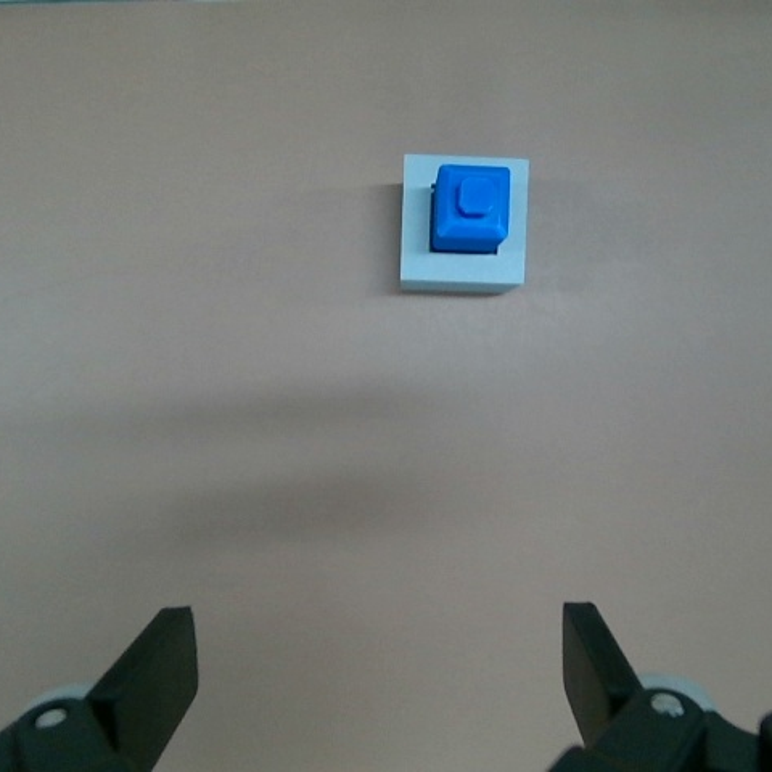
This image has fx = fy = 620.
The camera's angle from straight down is 3 deg.
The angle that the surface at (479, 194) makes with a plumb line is 82 deg.
